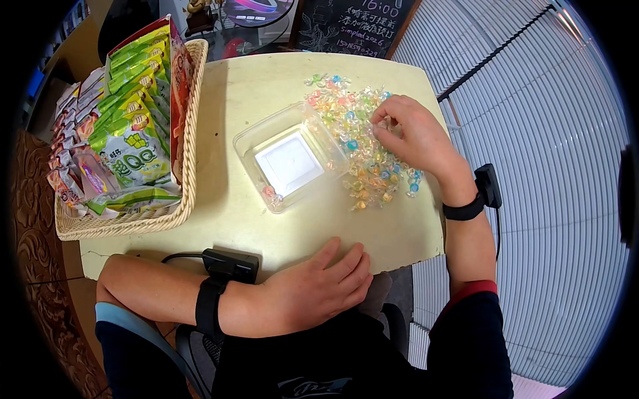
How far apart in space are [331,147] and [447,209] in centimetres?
19.5

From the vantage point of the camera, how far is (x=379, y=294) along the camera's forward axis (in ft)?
1.458

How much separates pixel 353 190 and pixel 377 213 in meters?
0.049

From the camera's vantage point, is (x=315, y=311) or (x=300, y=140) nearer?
(x=315, y=311)

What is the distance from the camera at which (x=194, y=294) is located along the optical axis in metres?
0.163

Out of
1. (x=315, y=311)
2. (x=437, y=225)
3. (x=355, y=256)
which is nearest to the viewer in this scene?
(x=315, y=311)

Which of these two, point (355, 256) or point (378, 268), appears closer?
point (355, 256)

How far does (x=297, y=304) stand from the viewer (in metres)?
0.191

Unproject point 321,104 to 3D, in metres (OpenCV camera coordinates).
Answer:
(-0.002, -0.141, 0.294)

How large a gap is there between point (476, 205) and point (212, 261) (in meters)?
0.362

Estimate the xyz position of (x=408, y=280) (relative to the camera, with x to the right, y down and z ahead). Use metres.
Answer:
(0.492, 0.487, 1.033)

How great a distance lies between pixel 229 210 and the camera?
25.6cm

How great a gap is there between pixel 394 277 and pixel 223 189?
102.7 centimetres

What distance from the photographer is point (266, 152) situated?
26.5cm

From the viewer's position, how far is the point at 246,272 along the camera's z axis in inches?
8.46

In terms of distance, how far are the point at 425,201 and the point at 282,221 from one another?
0.227 meters

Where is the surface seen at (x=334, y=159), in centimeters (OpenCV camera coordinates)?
(1.6, -5.2, 28.9)

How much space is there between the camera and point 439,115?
0.343 m

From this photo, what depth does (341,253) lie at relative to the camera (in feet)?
0.861

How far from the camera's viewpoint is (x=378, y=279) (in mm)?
441

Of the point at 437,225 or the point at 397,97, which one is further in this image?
the point at 437,225

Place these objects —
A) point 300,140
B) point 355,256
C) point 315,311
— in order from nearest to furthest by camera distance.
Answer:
point 315,311, point 355,256, point 300,140

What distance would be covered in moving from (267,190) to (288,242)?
0.239ft
